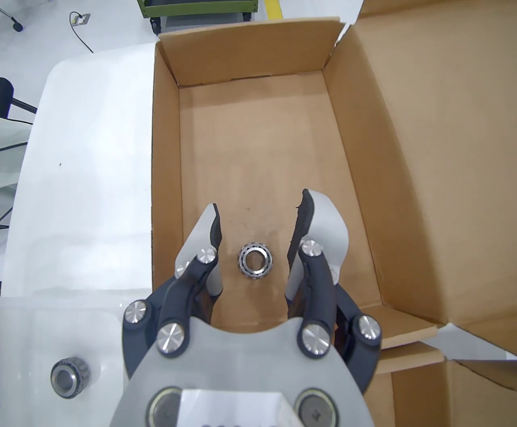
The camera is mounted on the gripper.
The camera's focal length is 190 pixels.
Give me the width of the metal bearing at (254, 261), please. (in cm) -> around 3.5 centimeters
